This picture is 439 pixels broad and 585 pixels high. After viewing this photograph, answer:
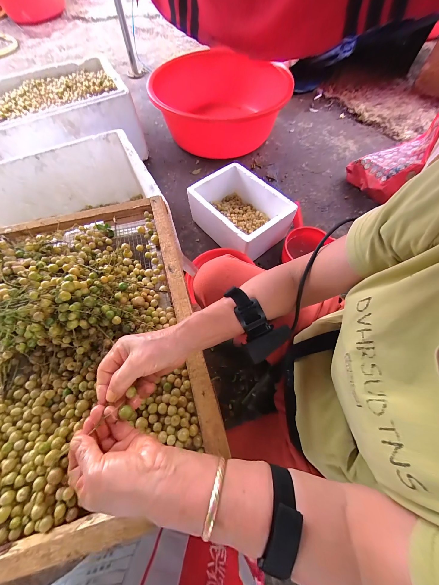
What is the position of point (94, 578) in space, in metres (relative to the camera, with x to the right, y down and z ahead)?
(-0.195, 0.443, 0.347)

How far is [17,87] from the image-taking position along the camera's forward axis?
101.6 cm

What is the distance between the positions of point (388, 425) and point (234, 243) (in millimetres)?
689

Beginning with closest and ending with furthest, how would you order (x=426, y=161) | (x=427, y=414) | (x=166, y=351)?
(x=427, y=414), (x=166, y=351), (x=426, y=161)

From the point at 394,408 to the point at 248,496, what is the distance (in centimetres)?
15.4

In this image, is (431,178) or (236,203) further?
(236,203)

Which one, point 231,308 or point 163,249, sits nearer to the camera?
point 231,308

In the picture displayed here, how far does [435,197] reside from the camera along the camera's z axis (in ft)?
0.563

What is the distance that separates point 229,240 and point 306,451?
0.663 metres

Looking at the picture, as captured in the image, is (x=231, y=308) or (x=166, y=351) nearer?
(x=166, y=351)

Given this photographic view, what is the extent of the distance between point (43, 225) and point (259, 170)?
105.2cm

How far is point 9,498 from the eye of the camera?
11.39 inches

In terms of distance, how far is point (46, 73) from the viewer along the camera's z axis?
1063 mm

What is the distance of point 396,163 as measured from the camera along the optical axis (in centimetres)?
92.0

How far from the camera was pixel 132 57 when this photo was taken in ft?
5.097

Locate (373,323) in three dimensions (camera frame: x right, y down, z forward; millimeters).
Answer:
(146, 29, 207)

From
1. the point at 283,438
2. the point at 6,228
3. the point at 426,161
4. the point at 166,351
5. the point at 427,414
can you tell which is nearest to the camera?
the point at 427,414

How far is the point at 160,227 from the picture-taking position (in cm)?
48.3

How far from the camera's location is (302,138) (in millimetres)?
1296

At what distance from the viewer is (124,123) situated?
3.307ft

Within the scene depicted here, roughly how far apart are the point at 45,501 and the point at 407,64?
2.832 metres

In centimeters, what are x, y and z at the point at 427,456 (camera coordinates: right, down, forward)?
(14.8, 11.7, 16.0)

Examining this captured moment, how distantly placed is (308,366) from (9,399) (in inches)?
19.39
